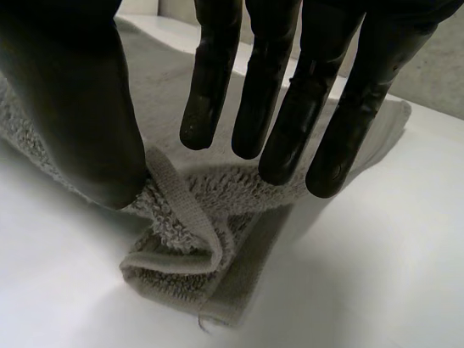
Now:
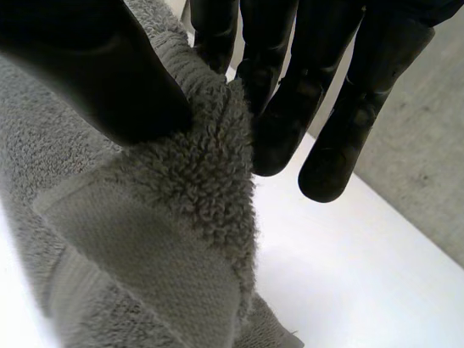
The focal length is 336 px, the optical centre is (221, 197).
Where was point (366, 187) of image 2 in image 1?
[422, 107]
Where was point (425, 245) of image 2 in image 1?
out of view
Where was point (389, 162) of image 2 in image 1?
[443, 71]
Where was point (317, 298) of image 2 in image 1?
[462, 210]
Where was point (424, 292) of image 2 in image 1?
out of view
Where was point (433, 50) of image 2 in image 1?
out of view
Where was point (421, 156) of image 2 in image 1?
out of view
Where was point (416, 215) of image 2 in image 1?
out of view
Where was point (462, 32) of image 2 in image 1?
out of view
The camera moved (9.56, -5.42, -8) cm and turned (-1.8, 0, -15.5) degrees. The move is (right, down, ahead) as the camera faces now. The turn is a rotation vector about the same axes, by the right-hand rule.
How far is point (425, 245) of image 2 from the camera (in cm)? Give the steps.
Same point in image 1: out of view, so can't triangulate
Depth ≈ 56.2 cm
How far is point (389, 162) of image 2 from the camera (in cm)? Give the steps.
Same point in image 1: (443, 71)
Lens distortion: small
With the camera's turn undone = (443, 71) rotated by (1.8, 0, 15.5) degrees = (472, 124)
Disparity in x = 472 - 389 = 83 px
Pixels from centre = 472 - 221 = 251 px
Depth = (focal length * move right - pixels from centre * move ahead) / disparity = (336 * 9.56 - 251 * (-8)) / 83 = (3212.16 - (-2008)) / 83 = 5220.16 / 83 = 62.9 cm
